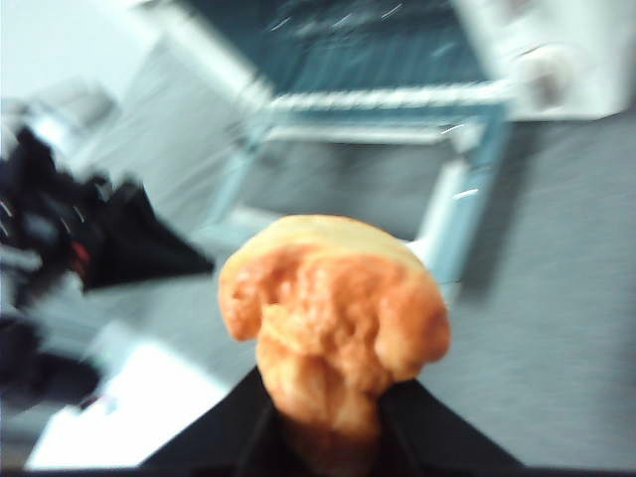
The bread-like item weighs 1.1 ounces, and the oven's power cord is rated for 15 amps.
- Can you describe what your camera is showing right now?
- My gripper is holding a lumpy orange-tan item that looks like bread, with what looks like an open toaster oven on a grey surface behind it and a black mechanical gripper at the left.
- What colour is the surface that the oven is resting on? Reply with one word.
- Grey
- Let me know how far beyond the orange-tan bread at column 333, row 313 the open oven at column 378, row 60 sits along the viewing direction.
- 38.3 cm
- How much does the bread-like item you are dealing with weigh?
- The bread-like item weighs 1.1 ounces.
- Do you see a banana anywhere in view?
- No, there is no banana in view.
